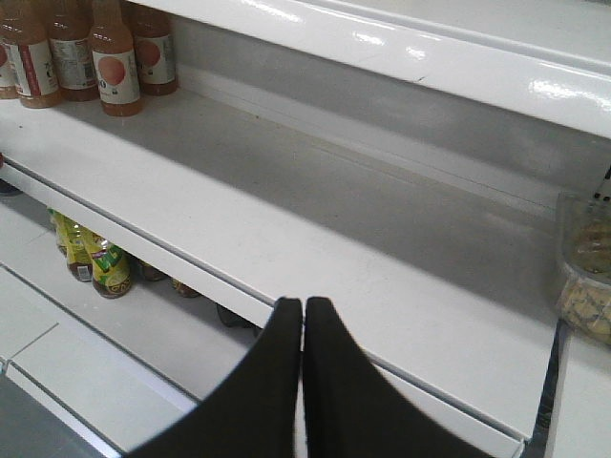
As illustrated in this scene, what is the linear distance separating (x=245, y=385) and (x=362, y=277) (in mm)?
458

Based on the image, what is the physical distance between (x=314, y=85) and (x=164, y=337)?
48.2 cm

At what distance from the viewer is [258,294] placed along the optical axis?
0.506m

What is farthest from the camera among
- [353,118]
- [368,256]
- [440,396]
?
[353,118]

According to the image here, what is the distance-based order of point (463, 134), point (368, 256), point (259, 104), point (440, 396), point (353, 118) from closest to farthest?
point (440, 396) < point (368, 256) < point (463, 134) < point (353, 118) < point (259, 104)

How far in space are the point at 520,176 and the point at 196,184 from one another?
43.6 cm

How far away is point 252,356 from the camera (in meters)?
0.088

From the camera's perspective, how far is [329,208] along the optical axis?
2.065ft

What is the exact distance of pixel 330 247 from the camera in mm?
565

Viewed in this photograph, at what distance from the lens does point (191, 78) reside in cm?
89.4

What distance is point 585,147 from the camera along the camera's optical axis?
1.876 ft

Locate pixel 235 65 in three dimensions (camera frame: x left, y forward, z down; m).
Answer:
(0.135, 0.829, -0.264)

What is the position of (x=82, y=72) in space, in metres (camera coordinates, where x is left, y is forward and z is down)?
(0.382, 0.787, -0.239)

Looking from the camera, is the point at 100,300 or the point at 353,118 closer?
the point at 353,118

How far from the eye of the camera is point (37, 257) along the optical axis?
0.920 metres

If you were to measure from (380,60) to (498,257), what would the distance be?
1.180 ft

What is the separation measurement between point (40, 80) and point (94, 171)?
0.731 ft

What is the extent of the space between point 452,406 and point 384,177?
356 millimetres

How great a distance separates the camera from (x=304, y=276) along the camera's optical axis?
0.523m

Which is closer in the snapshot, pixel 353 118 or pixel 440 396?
pixel 440 396

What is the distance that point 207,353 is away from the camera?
77.1 centimetres

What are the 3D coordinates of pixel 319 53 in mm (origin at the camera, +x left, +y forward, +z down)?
(-4, 322, -110)
